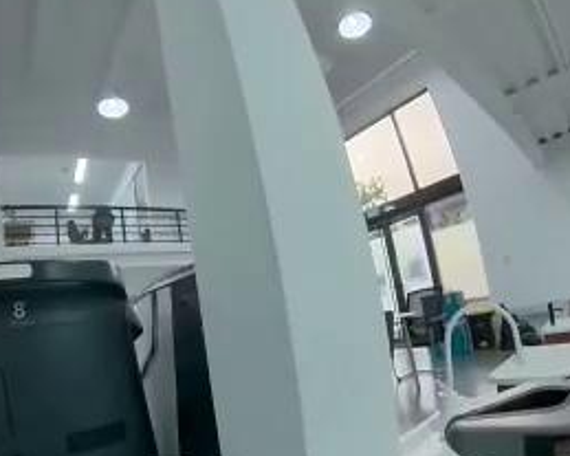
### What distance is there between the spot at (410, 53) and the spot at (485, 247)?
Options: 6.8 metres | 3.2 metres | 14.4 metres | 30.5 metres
3.2 metres

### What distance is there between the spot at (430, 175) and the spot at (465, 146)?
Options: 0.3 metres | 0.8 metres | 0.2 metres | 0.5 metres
0.8 metres

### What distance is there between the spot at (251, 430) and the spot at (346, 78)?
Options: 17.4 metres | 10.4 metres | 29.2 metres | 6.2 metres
6.2 metres

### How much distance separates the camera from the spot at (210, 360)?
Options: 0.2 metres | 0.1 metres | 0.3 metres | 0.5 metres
0.5 metres

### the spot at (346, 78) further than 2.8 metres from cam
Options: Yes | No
Yes

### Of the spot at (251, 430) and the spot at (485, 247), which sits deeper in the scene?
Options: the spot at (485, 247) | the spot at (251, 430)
the spot at (485, 247)

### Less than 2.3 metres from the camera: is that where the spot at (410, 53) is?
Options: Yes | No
No

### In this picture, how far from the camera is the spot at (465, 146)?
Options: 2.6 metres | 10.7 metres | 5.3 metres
5.3 metres

